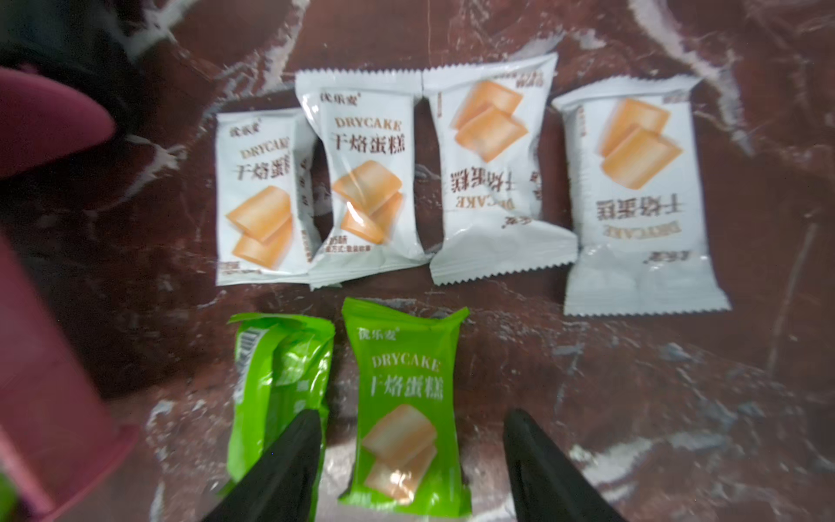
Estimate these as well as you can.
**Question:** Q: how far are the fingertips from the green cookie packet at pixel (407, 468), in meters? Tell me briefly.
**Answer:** The fingertips are 0.029 m from the green cookie packet at pixel (407, 468).

